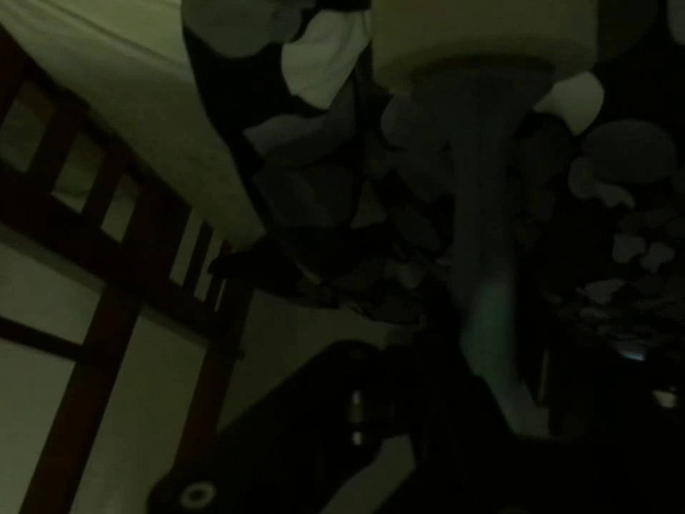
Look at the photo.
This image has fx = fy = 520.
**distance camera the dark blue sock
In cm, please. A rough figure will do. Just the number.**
not visible

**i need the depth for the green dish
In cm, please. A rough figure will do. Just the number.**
green dish not found

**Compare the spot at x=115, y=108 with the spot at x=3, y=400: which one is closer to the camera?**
spot at x=115, y=108

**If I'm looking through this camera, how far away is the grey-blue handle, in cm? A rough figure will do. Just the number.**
14

